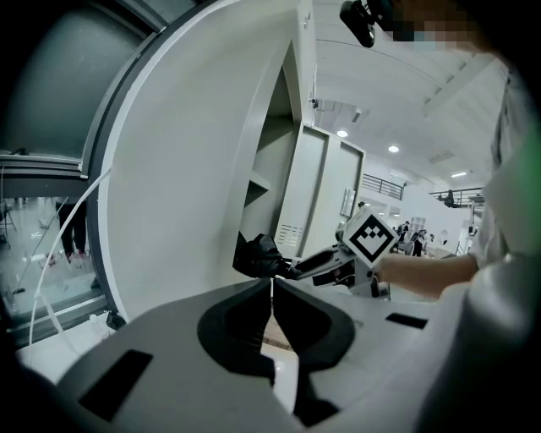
[request] How much greater is the camera distance to the spot at (290, 240) than to the spot at (359, 225)?
(1) 13.1 centimeters
(2) 38.2 centimeters
(3) 7.7 centimeters
(4) 22.4 centimeters
[reply] (4)
[request] What's the camera depth reading for the umbrella at pixel (256, 257)?
(1) 24.9 centimeters
(2) 37.2 centimeters
[reply] (1)
[request] Seen from the camera, which is farther off, the spot at (291, 188) or the spot at (206, 235)?
(1) the spot at (206, 235)
(2) the spot at (291, 188)
[reply] (2)
[request] farther from camera: the spot at (210, 273) than the spot at (336, 216)?
(1) No
(2) Yes
[reply] (1)
[request] how far is it the spot at (359, 225) to the spot at (206, 235)
(1) 37.6 centimeters
(2) 19.1 centimeters
(3) 52.9 centimeters
(4) 26.8 centimeters
[reply] (2)
[request] Would you say the spot at (293, 131) sits under 20 centimeters away from the camera?
(1) Yes
(2) No
[reply] (2)
[request] What is the direct line distance between the umbrella at pixel (256, 257) and the spot at (210, 273)?
(1) 15.8 centimeters
(2) 11.0 centimeters
(3) 7.7 centimeters
[reply] (1)
